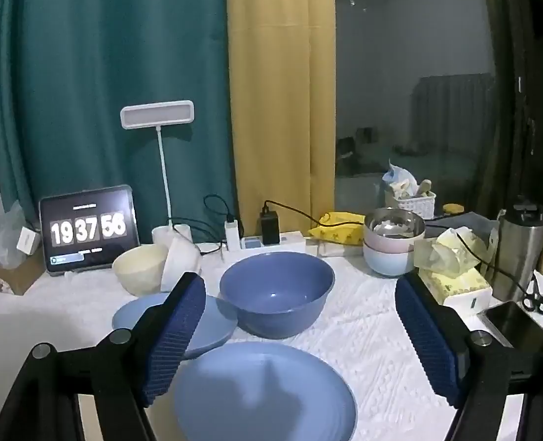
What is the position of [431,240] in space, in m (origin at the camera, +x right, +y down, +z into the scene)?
(0.249, 0.036, 0.431)

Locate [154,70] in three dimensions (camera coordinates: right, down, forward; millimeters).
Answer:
(-258, -312, 558)

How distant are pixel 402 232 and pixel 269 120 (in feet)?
1.12

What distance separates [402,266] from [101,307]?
54.4 centimetres

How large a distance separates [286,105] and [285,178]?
0.16 meters

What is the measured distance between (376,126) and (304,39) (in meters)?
0.47

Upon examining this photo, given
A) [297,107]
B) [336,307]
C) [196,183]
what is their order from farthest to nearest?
1. [196,183]
2. [297,107]
3. [336,307]

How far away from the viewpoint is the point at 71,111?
568 millimetres

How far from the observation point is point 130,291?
51.1 centimetres

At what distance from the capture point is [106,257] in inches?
23.83

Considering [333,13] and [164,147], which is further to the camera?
[164,147]

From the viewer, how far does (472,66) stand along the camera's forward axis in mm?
914

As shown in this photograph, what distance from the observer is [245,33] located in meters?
0.51

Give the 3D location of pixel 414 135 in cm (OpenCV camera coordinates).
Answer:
(50.0, -29.2, 95.1)

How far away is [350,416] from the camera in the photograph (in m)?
0.26

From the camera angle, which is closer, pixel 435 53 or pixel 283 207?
pixel 283 207

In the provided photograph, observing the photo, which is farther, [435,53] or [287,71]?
[435,53]

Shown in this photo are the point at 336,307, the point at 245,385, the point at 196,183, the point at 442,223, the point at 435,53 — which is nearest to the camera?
the point at 245,385

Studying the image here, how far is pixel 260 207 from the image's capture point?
683mm

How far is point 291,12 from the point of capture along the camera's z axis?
495 mm

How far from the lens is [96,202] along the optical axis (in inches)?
24.26

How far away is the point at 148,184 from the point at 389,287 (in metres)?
0.55

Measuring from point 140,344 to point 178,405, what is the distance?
0.28 m
